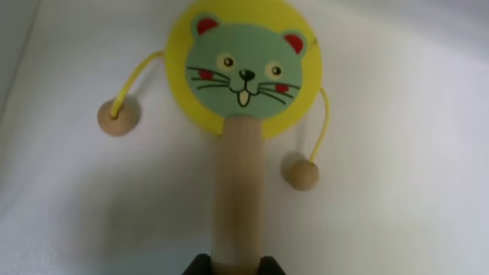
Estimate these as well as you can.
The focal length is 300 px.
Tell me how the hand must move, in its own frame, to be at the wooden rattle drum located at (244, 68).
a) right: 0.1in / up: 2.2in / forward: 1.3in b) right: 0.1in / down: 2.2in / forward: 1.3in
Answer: a) right: 0.1in / up: 2.2in / forward: 1.3in
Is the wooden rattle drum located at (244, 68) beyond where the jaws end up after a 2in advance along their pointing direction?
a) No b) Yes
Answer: a) No
